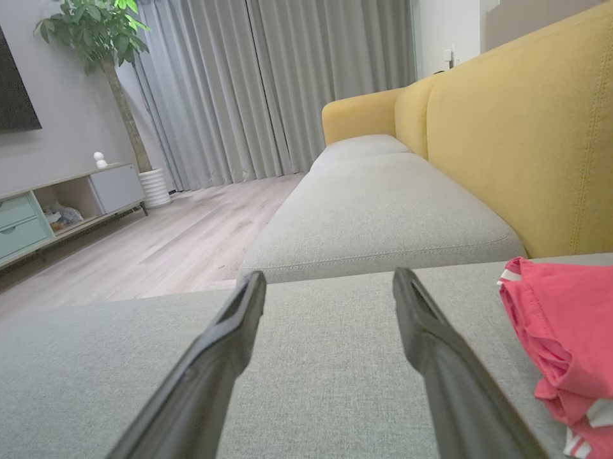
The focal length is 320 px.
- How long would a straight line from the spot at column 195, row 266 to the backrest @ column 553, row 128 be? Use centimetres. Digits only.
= 150.2
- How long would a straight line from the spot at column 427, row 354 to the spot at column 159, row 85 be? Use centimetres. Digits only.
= 426.9
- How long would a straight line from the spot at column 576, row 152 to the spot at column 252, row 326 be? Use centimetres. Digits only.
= 55.6
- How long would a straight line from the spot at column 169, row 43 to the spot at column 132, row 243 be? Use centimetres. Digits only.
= 244.6
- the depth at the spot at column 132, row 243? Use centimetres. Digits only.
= 221.5
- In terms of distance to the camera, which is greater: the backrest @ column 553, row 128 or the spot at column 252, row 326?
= backrest @ column 553, row 128
